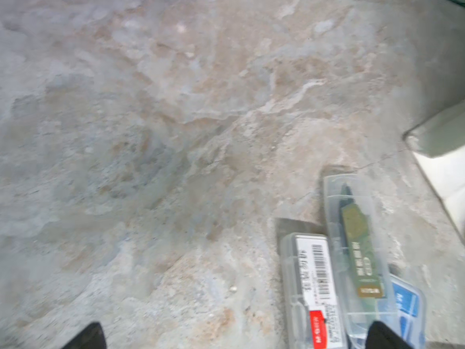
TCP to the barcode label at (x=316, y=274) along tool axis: 9.7 centimetres
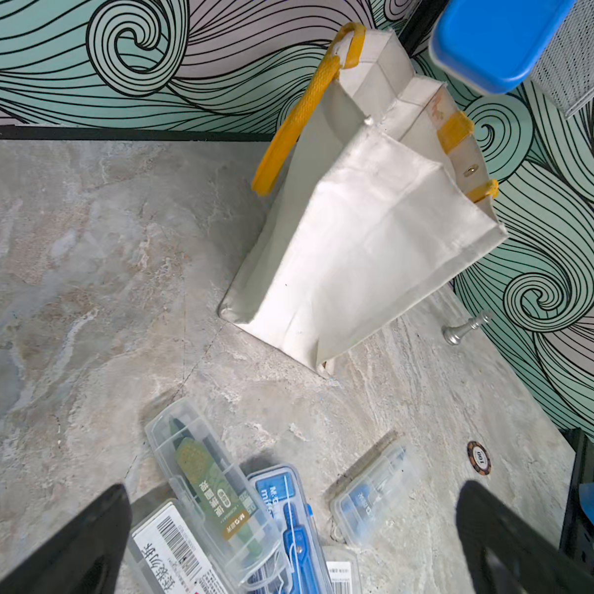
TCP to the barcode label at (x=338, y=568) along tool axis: 9.1 centimetres
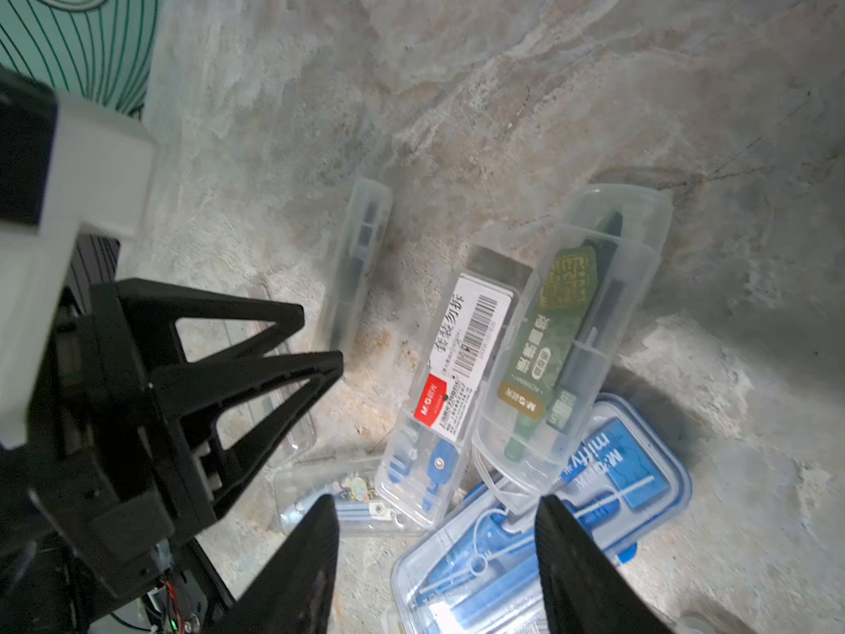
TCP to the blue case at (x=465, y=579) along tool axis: 4.2 centimetres
